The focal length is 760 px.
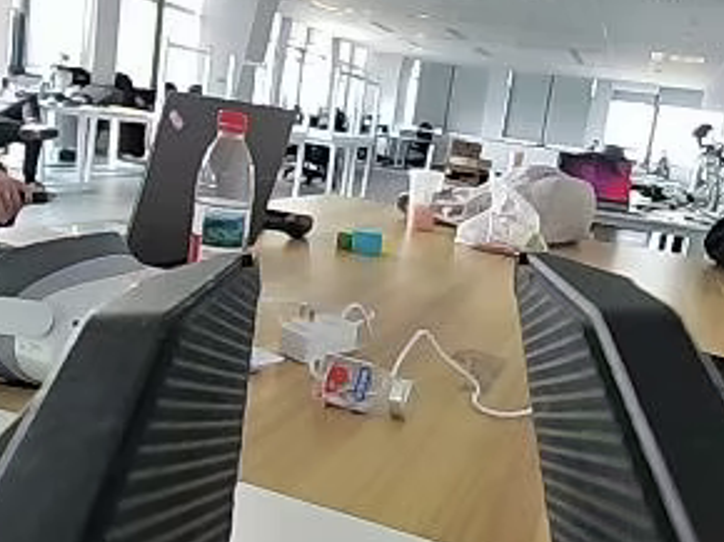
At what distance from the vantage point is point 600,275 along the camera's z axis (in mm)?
83

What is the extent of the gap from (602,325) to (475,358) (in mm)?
737

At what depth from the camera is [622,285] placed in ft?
0.261

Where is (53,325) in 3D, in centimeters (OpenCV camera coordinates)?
(-22.2, 3.9, 56.2)

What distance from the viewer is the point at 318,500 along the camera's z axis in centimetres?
47.8

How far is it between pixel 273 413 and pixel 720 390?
1.810 ft

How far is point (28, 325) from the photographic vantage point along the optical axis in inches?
22.08

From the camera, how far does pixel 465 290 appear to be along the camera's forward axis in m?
1.094

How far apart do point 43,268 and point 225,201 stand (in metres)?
0.268

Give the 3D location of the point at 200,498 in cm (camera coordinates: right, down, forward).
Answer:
(-1.5, 2.2, 7.5)

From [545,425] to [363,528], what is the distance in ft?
1.272

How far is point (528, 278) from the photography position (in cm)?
9.3

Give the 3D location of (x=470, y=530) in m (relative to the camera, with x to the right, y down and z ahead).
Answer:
(0.066, 0.156, 0.464)

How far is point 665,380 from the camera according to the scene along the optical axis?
65 mm

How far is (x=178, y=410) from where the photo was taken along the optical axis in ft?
0.229

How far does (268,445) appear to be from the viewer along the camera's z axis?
54.4 cm
